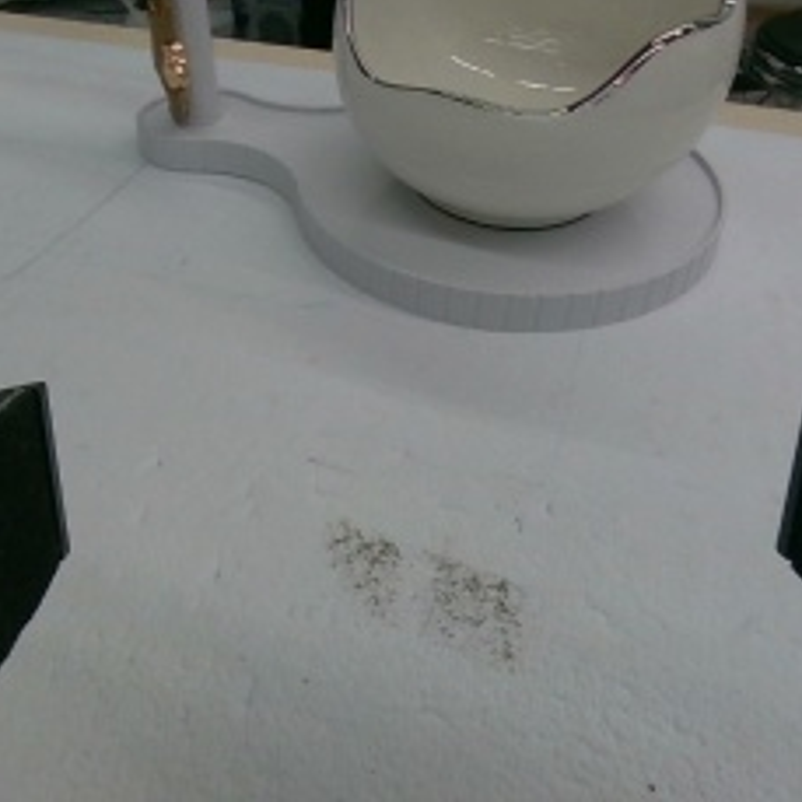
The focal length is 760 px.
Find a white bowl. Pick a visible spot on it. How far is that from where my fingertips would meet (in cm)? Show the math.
Where the fingertips would meet: pixel (399, 425), depth ≈ 11.2 cm
White bowl: pixel (537, 71), depth ≈ 30.2 cm
Ahead = object depth − fingertip depth = 30.2 − 11.2 = 19.0 cm
Right of the fingertips ≈ 7.0 cm
Down from the fingertips ≈ -12.9 cm
Distance = √(ahead² + right² + down²) = √(19.0² + 7.0² + (-12.9)²) = 24.0 cm
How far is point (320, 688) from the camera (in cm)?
16.8
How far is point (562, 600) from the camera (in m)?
0.18
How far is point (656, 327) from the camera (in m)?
0.26
